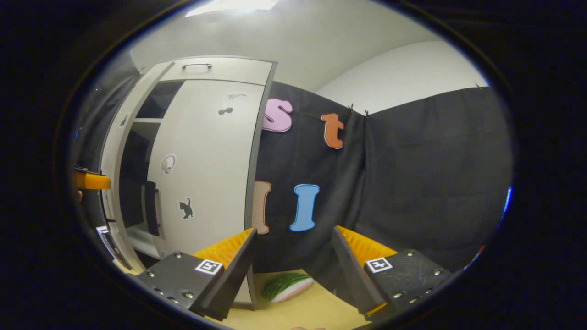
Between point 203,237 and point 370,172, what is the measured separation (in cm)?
97.3

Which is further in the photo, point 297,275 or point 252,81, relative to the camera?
point 297,275

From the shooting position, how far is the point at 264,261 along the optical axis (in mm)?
725

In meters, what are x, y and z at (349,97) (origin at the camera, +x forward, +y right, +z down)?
(1.441, 0.643, -0.934)

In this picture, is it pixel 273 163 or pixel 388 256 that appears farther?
pixel 273 163

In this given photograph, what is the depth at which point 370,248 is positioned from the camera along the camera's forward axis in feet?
0.30

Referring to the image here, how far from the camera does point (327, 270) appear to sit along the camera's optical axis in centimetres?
86.1

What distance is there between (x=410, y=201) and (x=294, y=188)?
671 mm

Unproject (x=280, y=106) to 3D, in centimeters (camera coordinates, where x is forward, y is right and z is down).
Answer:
(74.3, -7.5, -39.2)

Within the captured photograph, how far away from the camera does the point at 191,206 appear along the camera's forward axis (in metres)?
0.25

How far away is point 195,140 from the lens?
10.59 inches

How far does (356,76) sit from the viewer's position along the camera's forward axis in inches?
53.55

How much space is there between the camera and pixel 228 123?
303mm

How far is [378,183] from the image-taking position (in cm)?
82.4

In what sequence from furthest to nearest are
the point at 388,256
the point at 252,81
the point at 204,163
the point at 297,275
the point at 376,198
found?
the point at 376,198 > the point at 297,275 > the point at 252,81 > the point at 204,163 > the point at 388,256

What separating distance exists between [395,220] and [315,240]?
520mm

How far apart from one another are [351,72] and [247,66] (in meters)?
1.77

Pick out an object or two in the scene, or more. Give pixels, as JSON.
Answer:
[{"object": "wooden table", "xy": [312, 311]}]
